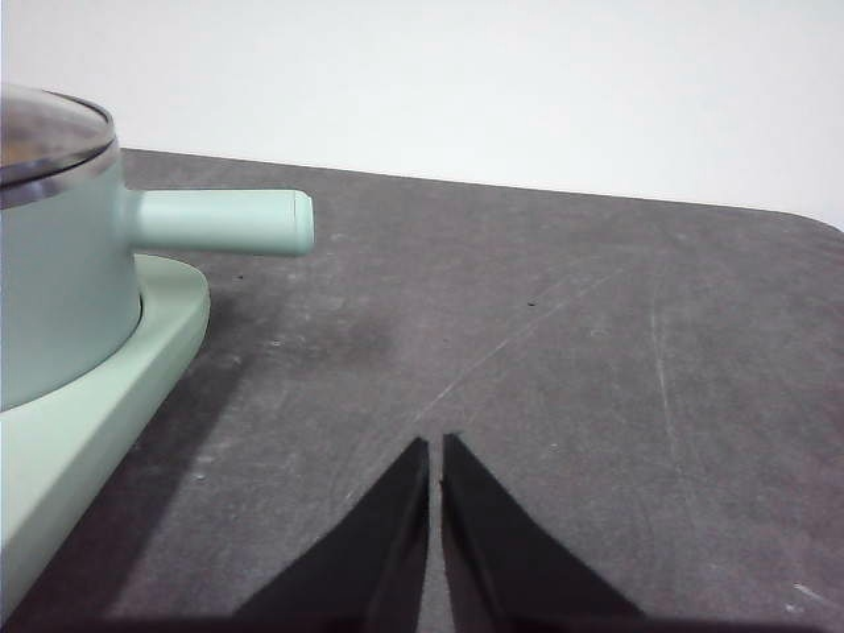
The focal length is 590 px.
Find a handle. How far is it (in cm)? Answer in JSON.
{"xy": [251, 220], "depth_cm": 26.8}
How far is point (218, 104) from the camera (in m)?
0.700
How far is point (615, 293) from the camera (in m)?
0.501
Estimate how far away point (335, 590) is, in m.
0.071
